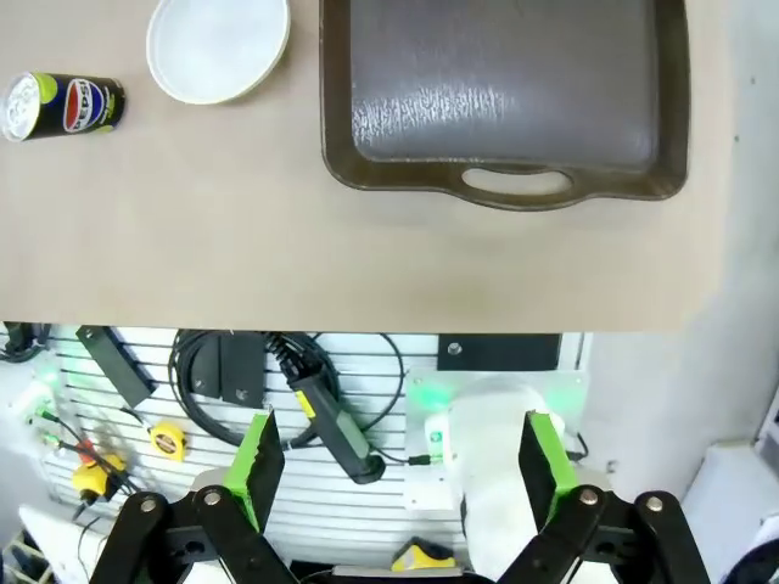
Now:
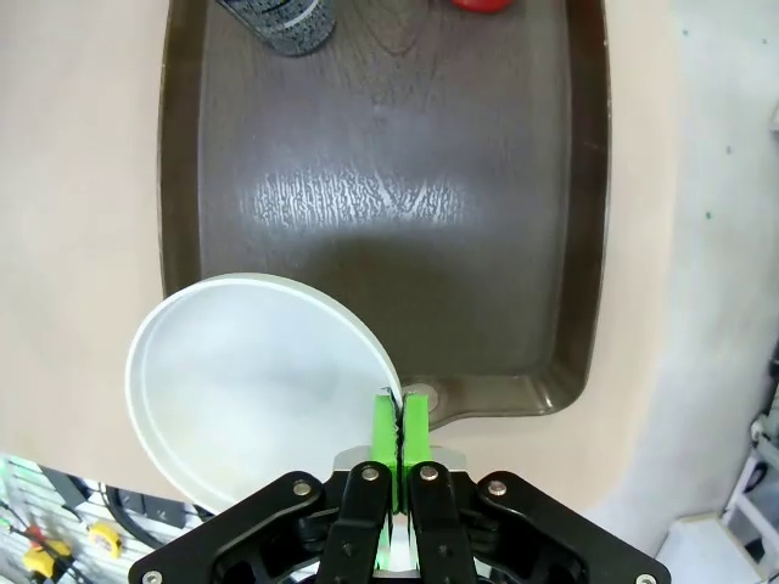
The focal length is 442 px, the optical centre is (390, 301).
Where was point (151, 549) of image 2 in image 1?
[223, 445]
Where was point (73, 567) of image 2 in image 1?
[128, 482]
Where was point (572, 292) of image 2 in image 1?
[669, 98]
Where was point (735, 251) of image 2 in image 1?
[763, 174]
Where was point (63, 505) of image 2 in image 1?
[122, 408]
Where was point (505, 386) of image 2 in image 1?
[623, 177]
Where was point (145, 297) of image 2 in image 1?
[284, 101]
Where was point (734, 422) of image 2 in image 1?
[766, 347]
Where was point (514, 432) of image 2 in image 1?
[629, 229]
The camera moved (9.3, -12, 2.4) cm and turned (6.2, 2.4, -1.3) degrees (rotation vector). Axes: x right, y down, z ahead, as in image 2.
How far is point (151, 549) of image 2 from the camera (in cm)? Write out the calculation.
In image 1: (223, 445)
Lens distortion: too large to triangulate
Depth: about 55.6 cm
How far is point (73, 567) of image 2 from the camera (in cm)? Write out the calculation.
In image 1: (128, 482)
Lens distortion: too large to triangulate
Depth: about 55.9 cm
